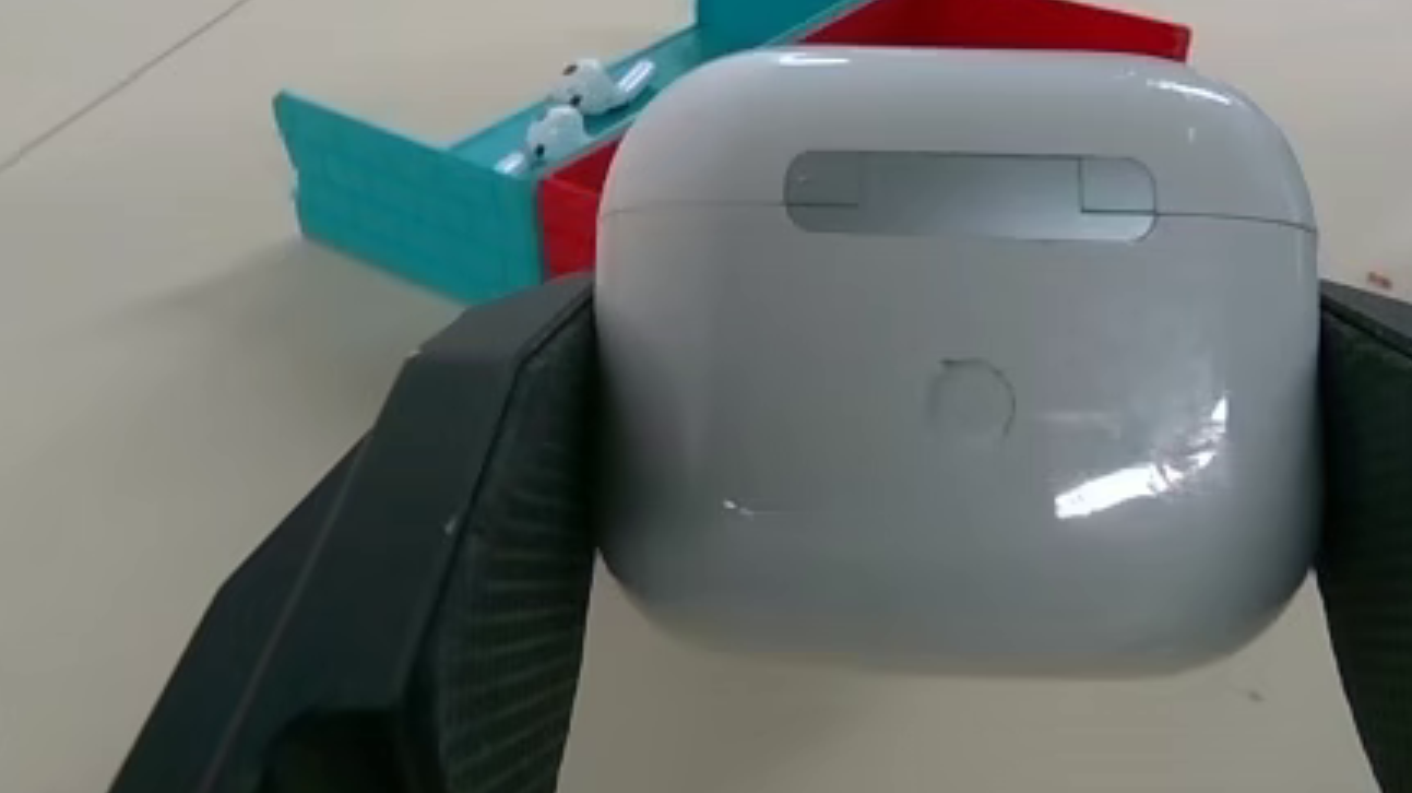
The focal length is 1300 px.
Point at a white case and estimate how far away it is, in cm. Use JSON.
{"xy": [958, 322], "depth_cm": 8.6}
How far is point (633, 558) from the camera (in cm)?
8.8
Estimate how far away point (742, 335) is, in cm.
8.7
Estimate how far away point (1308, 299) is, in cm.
9.1
